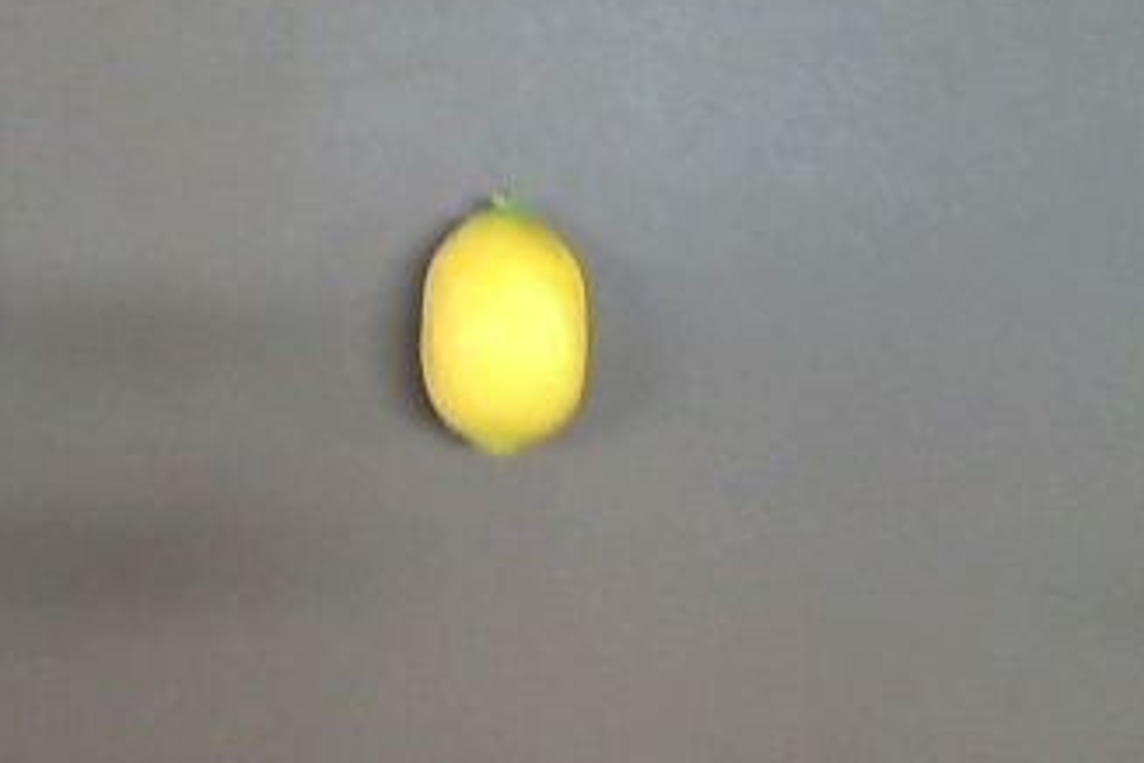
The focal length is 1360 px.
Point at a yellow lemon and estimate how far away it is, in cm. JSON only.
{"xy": [505, 295], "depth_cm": 46.9}
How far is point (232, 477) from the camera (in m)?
0.544
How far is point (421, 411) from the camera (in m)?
0.539
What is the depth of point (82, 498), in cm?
54.6
